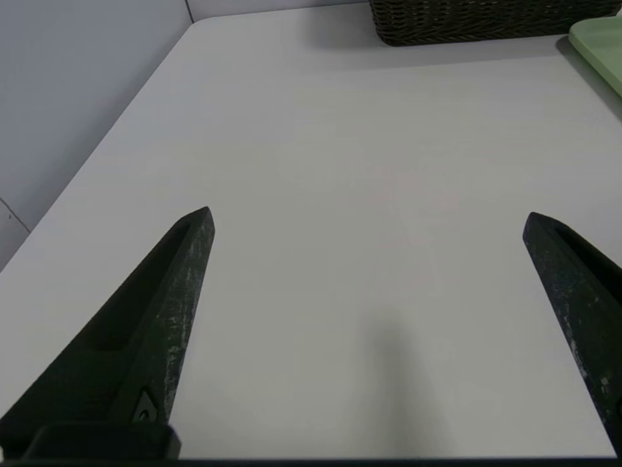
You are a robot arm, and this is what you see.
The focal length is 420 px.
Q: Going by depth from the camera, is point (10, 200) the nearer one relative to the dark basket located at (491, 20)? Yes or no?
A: Yes.
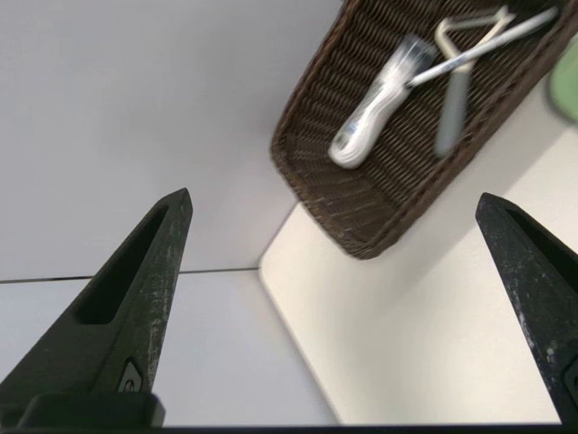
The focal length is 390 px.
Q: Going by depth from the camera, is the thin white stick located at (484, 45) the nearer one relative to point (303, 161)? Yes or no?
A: Yes.
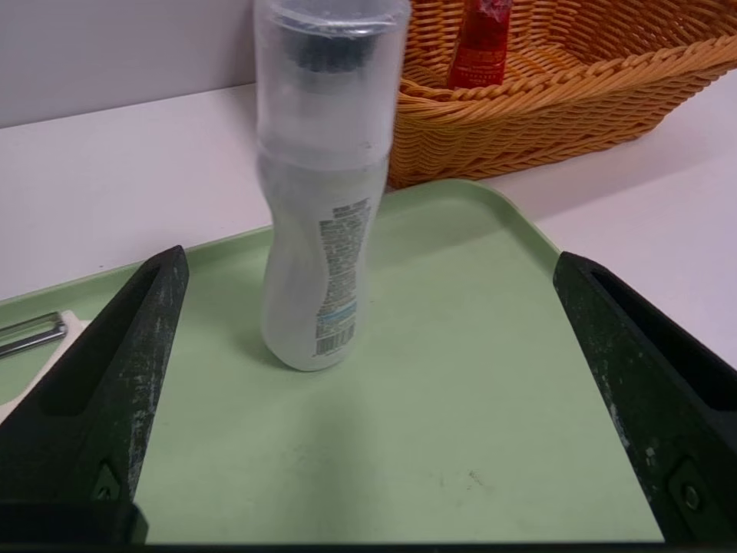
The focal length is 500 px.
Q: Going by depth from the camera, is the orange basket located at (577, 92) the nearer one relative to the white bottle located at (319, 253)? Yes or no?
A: No.
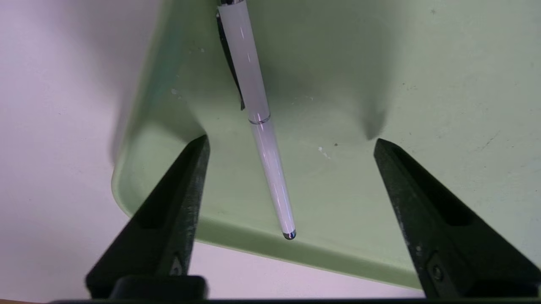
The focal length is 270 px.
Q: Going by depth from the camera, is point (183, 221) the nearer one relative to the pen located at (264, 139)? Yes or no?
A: Yes.
